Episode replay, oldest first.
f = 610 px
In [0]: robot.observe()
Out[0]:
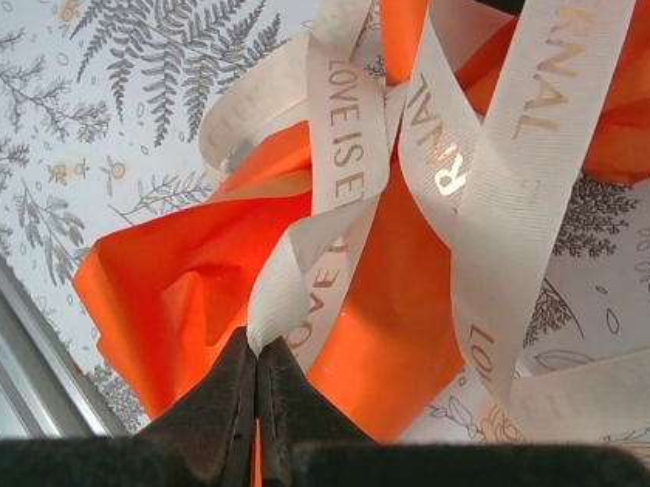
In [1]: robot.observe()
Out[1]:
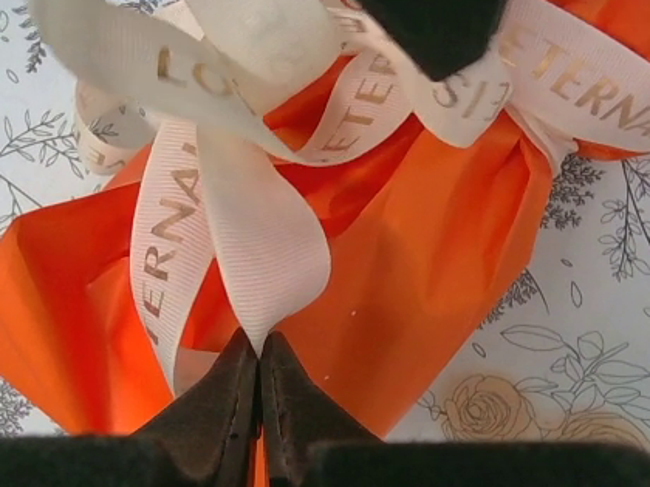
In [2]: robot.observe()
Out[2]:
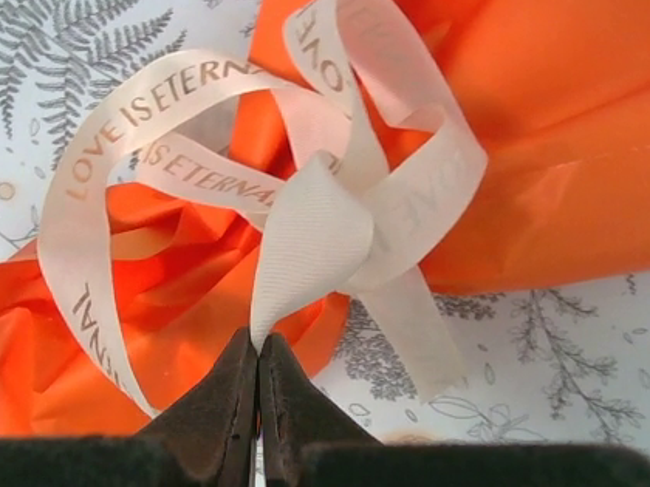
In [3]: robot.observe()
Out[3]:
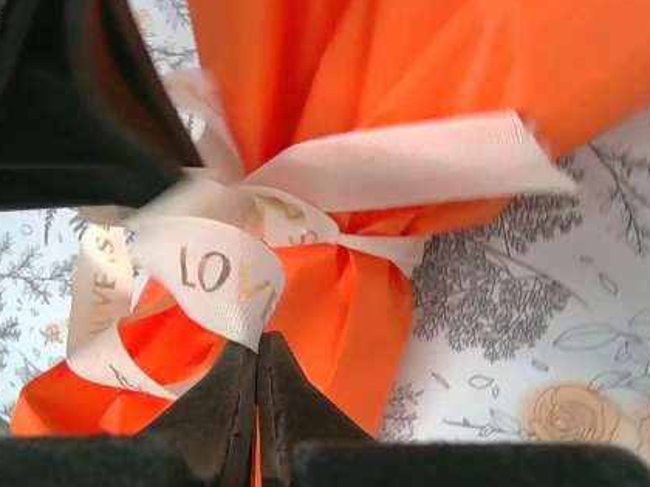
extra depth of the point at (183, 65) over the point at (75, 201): 5.1 inches.
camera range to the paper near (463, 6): 7.2 inches.
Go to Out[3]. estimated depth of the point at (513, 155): 6.9 inches.
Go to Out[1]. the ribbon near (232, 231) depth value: 5.0 inches.
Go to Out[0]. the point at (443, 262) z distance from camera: 7.5 inches.
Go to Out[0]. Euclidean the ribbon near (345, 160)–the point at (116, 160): 6.8 inches.
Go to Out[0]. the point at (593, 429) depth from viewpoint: 8.5 inches.
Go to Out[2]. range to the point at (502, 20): 8.6 inches.
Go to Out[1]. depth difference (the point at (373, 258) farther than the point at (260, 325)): 1.1 inches.
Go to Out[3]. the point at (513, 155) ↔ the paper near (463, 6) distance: 1.8 inches.
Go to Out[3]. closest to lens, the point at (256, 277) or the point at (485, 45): The point at (256, 277).
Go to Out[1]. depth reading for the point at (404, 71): 5.9 inches.
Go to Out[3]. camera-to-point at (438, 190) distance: 7.5 inches.
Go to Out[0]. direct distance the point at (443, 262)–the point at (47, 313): 9.0 inches.
